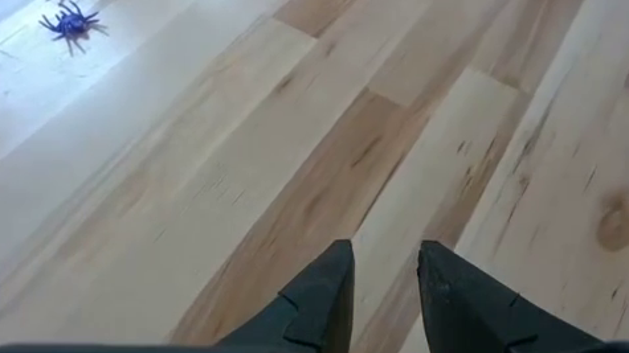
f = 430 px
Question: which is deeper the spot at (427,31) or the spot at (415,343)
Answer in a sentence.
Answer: Of the pair the spot at (427,31) and the spot at (415,343), the one farther out is the spot at (427,31).

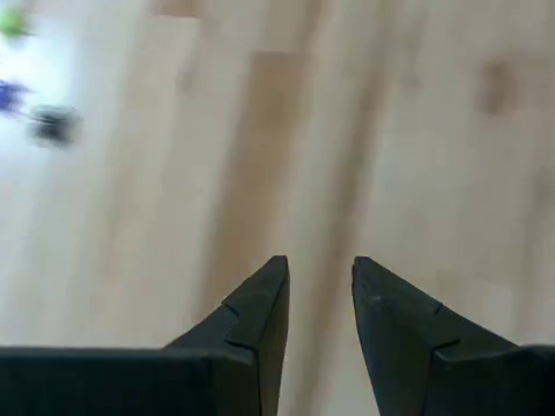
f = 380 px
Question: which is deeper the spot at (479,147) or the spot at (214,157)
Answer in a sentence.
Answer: Of the pair the spot at (479,147) and the spot at (214,157), the one farther out is the spot at (214,157).

